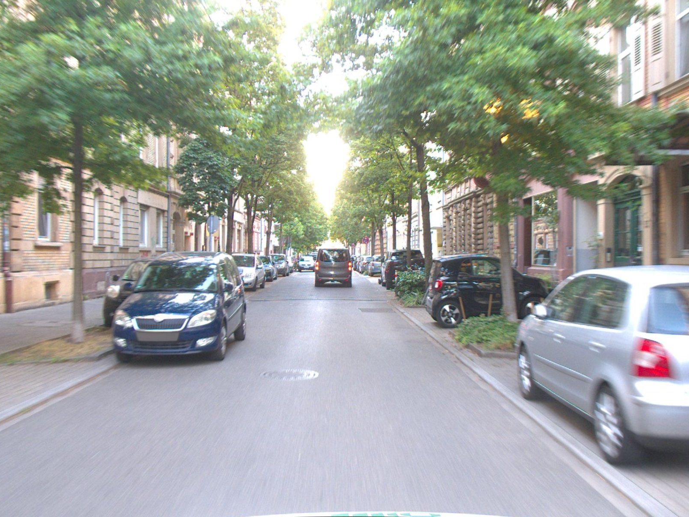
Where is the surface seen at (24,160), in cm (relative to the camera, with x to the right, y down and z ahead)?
(-446, -130, 971)

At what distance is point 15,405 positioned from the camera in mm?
7609

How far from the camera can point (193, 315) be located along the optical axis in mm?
10093

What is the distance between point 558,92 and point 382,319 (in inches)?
320

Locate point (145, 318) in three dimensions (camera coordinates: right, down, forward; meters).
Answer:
(-2.85, 0.82, 10.00)

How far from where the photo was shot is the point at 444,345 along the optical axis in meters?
12.7

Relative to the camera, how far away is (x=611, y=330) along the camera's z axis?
18.5 feet

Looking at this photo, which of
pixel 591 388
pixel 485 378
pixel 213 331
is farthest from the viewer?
pixel 213 331

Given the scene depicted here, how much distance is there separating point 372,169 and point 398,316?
20.4 metres

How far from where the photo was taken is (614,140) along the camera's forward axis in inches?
406

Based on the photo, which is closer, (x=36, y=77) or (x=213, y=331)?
(x=36, y=77)

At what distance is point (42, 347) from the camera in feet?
38.7

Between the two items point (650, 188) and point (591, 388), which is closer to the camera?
point (591, 388)

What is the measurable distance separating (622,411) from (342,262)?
28932 millimetres

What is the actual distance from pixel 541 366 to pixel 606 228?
432 inches

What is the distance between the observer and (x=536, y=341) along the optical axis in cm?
738

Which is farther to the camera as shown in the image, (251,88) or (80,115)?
(251,88)

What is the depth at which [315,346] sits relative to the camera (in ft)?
40.6

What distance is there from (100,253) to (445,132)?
637 inches

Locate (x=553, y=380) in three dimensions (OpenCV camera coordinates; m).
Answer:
(2.07, 1.15, 6.87)

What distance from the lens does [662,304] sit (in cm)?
488

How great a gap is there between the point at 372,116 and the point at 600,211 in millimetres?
7719

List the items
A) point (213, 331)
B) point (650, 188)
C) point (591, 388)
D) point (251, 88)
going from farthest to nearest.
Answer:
1. point (650, 188)
2. point (251, 88)
3. point (213, 331)
4. point (591, 388)
